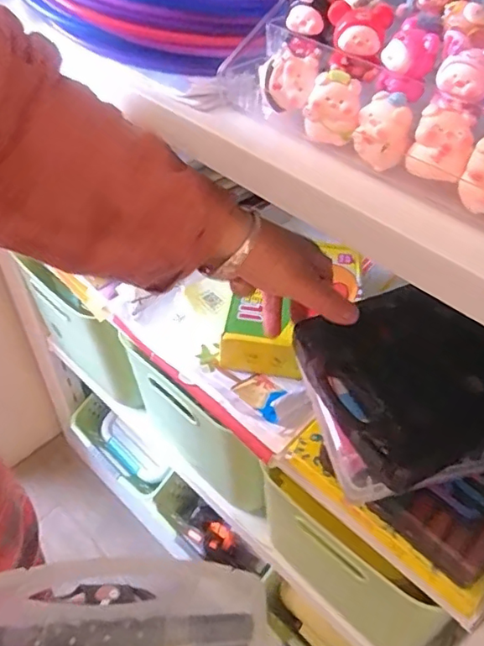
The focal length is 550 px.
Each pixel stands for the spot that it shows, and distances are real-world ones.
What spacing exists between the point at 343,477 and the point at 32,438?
34.25 inches

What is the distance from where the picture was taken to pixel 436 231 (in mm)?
255

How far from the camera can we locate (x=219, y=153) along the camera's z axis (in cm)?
32.1

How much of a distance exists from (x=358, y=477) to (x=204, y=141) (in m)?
0.241

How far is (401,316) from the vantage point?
44.1cm

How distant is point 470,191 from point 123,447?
0.825 m

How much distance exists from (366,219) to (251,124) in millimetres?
104

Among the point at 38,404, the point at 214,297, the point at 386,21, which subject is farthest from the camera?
the point at 38,404

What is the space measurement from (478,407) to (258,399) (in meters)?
0.191

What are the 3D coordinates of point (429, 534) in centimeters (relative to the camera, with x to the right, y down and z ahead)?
(13.1, 14.4, 38.2)

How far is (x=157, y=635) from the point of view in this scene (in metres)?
0.298

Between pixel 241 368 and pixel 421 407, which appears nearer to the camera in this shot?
pixel 421 407

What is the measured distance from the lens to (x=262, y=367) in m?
0.515

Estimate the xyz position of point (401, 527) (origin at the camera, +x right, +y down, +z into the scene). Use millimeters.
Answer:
(115, 144, 396)

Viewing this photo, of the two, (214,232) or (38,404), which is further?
(38,404)

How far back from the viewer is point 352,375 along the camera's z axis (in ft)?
1.333

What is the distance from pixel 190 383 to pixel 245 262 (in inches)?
7.06

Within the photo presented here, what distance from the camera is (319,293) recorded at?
37.7cm

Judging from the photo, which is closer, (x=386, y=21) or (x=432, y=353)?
(x=386, y=21)

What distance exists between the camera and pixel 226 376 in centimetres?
52.2

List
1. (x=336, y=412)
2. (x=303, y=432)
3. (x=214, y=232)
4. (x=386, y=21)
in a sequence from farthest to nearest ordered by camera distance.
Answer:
1. (x=303, y=432)
2. (x=336, y=412)
3. (x=214, y=232)
4. (x=386, y=21)

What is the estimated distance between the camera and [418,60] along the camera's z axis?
272 millimetres

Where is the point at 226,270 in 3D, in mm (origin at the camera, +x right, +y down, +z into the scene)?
(-9, -36, 372)
